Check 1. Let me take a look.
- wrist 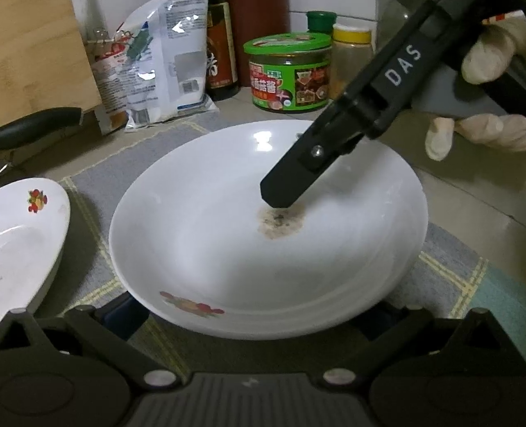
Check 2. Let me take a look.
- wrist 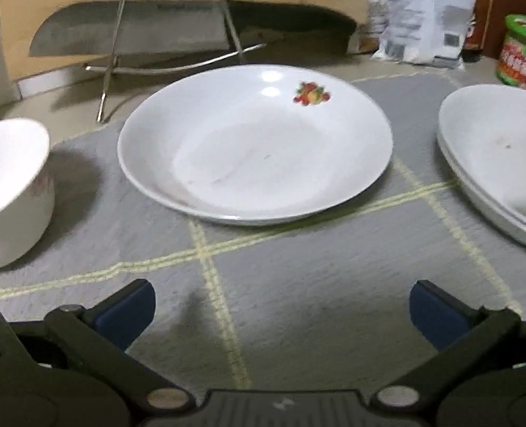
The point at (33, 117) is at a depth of 33.6 cm.
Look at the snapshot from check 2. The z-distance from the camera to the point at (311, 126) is 29.0 cm.
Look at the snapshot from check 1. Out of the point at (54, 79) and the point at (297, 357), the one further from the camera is the point at (54, 79).
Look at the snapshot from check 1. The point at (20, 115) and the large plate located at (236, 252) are 26.1 cm apart.
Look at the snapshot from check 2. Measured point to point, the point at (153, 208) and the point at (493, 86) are 27.9 cm apart.
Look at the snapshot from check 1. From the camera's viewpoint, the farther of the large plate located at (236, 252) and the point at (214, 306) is the large plate located at (236, 252).
